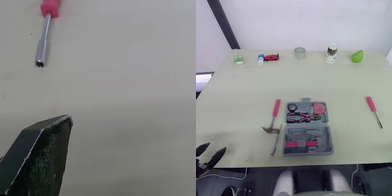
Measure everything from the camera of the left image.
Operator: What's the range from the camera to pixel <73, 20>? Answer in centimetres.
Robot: approx. 27 cm
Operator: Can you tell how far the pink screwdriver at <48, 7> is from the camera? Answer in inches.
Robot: approx. 11 in
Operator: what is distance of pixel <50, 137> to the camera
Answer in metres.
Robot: approx. 0.08 m
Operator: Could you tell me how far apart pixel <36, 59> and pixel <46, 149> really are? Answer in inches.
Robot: approx. 7 in
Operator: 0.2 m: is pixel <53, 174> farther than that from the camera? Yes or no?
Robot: no
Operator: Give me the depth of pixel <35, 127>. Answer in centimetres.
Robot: approx. 8 cm
